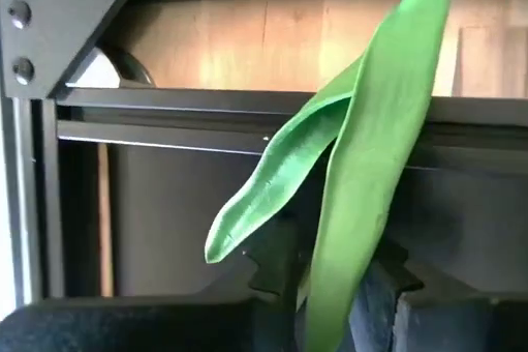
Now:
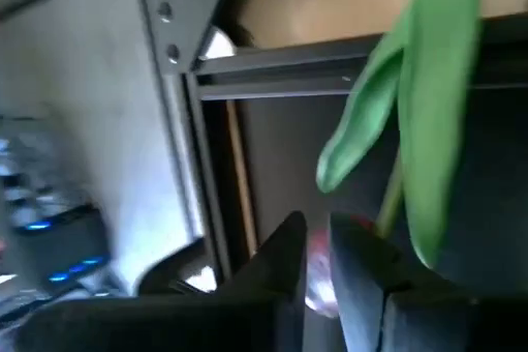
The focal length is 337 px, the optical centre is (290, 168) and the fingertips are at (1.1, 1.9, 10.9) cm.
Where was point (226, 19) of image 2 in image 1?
[113, 42]
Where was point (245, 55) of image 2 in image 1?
[132, 90]
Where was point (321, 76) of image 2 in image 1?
[232, 130]
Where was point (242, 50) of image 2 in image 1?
[129, 84]
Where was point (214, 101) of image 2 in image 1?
[78, 142]
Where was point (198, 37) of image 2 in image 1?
[71, 58]
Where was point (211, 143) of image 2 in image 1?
[65, 197]
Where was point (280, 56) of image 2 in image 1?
[180, 99]
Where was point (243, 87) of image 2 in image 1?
[123, 129]
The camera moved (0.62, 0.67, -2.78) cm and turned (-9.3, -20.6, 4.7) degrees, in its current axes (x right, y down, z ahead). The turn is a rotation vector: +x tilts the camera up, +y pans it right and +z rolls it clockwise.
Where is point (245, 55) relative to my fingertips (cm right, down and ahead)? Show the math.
Match in image 1: (132, 90)
Lens distortion: small
Without the rotation = (132, 90) rotated by (9.3, 20.6, -4.7) degrees = (252, 48)
Parallax in x = 252 - 245 = 7 px, too small to triangulate
Estimated depth ≈ 15.4 cm
Right of the camera = (x - centre x) · depth / focal length = (245 - 290) · 15.4 / 337 = -2.1 cm
Down from the camera = (y - centre y) · depth / focal length = (55 - 168) · 15.4 / 337 = -5.2 cm
From the fingertips = (right, down, depth) - fingertips = (-2.1, -5.2, 15.4) - (1.1, 1.9, 10.9) = (-3.2, -7.1, 4.5) cm
Would the fingertips close on that exact spot? no
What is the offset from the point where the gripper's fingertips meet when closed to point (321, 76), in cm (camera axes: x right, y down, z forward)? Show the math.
Match in image 1: (232, 130)
Lens distortion: small
Without the rotation = (232, 130) rotated by (9.3, 20.6, -4.7) degrees = (349, 72)
Parallax in x = 349 - 321 = 28 px
Pixels from centre = 349 - 290 = 59 px
Depth = (focal length · move right - pixels from centre · move ahead) / parallax = (337 · 0.62 - 59 · (-2.78)) / 28 = (208.94 - (-164.02)) / 28 = 372.96 / 28 = 13.3 cm
Right of the camera = (x - centre x) · depth / focal length = (321 - 290) · 13.3 / 337 = 1.2 cm
Down from the camera = (y - centre y) · depth / focal length = (76 - 168) · 13.3 / 337 = -3.6 cm
From the fingertips = (right, down, depth) - fingertips = (1.2, -3.6, 13.3) - (1.1, 1.9, 10.9) = (0.1, -5.5, 2.4) cm
Would the fingertips close on that exact spot? no
